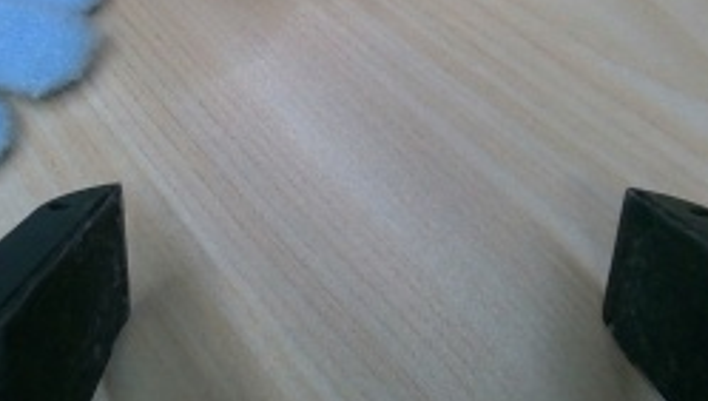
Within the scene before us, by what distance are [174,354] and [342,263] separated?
0.103 feet

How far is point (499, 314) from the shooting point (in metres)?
0.10

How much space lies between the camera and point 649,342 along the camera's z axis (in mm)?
83

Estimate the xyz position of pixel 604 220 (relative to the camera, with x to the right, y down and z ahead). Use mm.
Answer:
(44, 3, 114)

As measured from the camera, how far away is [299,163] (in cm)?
11.6

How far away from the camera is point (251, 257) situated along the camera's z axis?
0.11 m

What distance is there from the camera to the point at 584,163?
0.392ft

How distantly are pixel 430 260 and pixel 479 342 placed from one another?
0.61 inches

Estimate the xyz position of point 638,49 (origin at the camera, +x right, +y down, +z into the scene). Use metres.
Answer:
(0.059, -0.032, 0.133)

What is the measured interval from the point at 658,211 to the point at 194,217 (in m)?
0.07

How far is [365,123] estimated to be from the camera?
0.12m

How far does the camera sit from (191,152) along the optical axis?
115 mm

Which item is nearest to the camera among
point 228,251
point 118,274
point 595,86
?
point 118,274

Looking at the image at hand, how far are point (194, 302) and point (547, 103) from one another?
0.08 metres

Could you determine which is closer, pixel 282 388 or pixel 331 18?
pixel 282 388

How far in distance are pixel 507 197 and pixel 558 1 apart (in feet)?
0.17

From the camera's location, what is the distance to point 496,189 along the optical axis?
0.380 ft

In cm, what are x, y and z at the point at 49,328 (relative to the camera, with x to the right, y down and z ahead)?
(-3.3, 1.4, 6.5)

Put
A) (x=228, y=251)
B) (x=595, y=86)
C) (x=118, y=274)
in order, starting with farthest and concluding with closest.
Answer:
1. (x=595, y=86)
2. (x=228, y=251)
3. (x=118, y=274)

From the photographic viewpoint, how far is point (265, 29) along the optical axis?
0.426ft

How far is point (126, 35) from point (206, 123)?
2.9 cm

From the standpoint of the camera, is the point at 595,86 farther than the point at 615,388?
Yes
